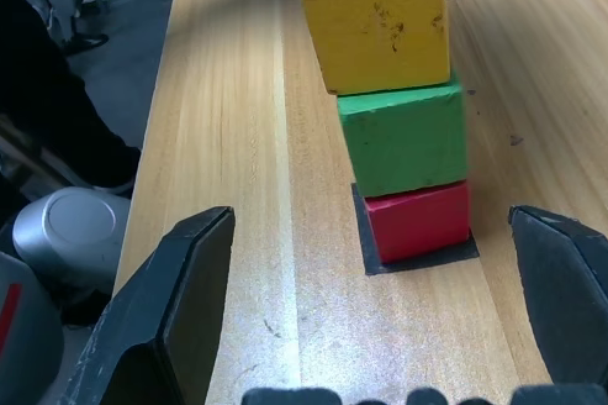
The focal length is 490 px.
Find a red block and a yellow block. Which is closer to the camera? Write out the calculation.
Red block: pixel (421, 224), depth: about 19.8 cm
Yellow block: pixel (375, 3), depth: about 13.9 cm
Depths: 13.9 < 19.8
Closer: yellow block
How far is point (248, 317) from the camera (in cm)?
21.4
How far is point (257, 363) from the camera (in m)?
0.200
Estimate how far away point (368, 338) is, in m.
0.198
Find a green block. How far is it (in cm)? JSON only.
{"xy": [405, 138], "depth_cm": 16.4}
